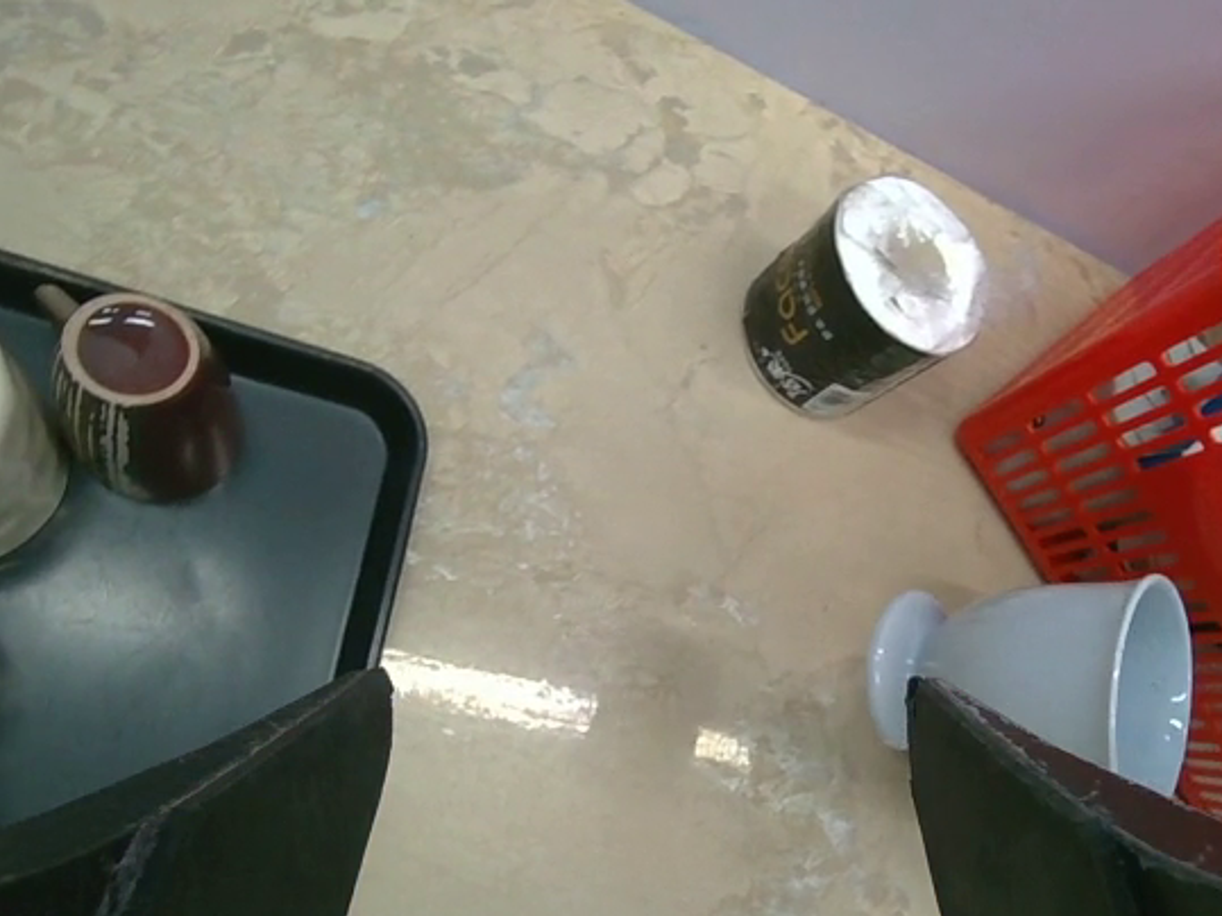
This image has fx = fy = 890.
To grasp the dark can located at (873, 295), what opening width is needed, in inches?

4

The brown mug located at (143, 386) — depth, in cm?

31

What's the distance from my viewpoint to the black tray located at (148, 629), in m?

0.37

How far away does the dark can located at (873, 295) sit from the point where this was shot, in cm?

44

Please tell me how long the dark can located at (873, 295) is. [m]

0.14

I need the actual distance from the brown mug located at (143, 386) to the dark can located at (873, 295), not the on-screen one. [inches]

13

